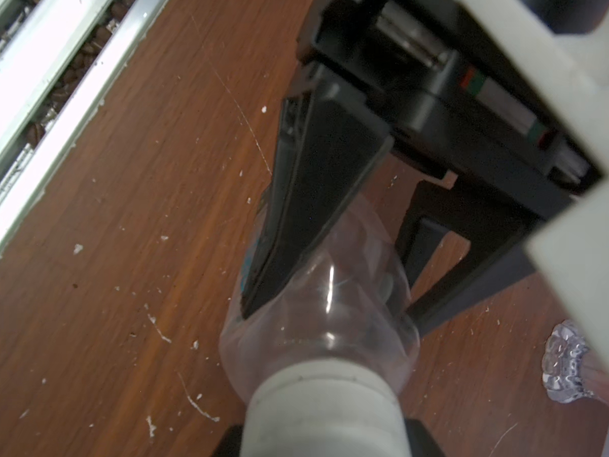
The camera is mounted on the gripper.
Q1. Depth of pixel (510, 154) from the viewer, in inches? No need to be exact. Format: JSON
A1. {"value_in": 4}

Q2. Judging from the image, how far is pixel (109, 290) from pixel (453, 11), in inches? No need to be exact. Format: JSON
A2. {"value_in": 8}

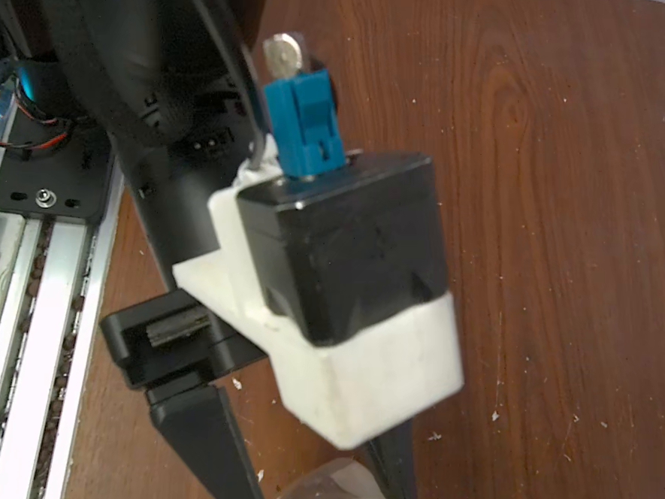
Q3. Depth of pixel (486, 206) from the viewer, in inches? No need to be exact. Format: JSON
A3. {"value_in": 18}

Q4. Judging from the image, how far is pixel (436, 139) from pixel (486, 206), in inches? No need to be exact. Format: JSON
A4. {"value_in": 3}

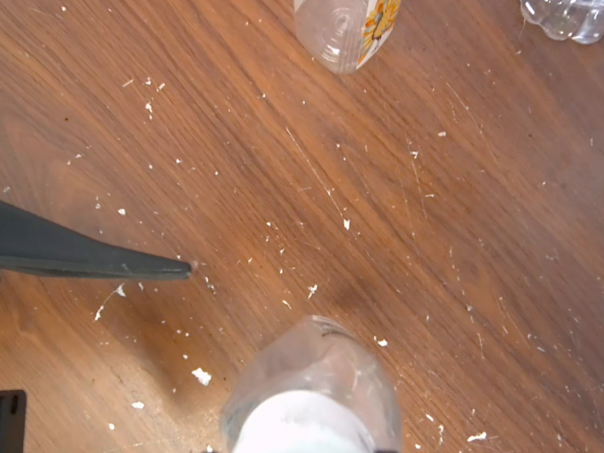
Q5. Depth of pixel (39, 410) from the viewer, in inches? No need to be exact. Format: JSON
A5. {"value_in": 10}

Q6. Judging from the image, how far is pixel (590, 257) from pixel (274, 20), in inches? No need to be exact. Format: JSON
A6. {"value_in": 11}

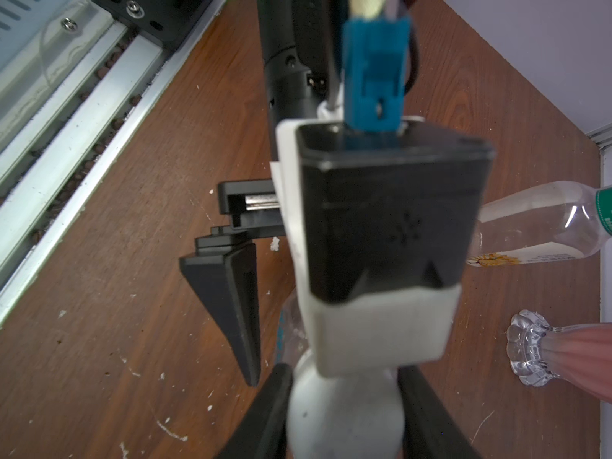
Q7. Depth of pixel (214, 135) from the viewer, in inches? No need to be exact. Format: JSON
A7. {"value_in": 10}

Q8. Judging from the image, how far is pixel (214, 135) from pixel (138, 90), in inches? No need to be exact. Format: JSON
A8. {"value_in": 3}

